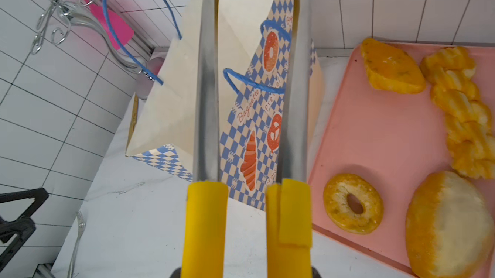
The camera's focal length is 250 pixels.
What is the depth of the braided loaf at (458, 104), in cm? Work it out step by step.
Real size ≈ 21.6 cm
Opposite edges: (438, 51), (487, 178)
Size in pixels = √((487 − 438)² + (178 − 51)²) = 136 px
Depth = focal length × real size ÷ size in pixels = 250 × 21.6 ÷ 136 = 39.7 cm
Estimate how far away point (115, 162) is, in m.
0.757
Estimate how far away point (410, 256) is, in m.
0.355
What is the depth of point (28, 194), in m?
0.341
